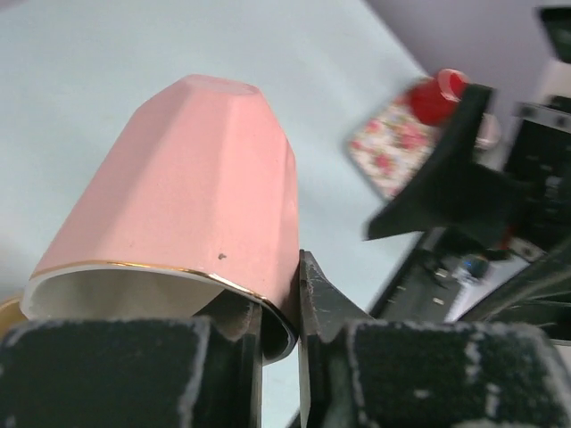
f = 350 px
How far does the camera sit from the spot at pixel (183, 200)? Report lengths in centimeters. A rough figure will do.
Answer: 10 cm
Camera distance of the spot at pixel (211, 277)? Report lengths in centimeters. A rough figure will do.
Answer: 9 cm
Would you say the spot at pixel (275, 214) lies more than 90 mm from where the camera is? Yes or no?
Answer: Yes
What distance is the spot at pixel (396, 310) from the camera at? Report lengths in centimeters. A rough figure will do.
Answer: 62 cm
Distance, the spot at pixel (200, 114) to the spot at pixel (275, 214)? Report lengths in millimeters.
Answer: 44 mm
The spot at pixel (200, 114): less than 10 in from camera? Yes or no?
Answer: Yes
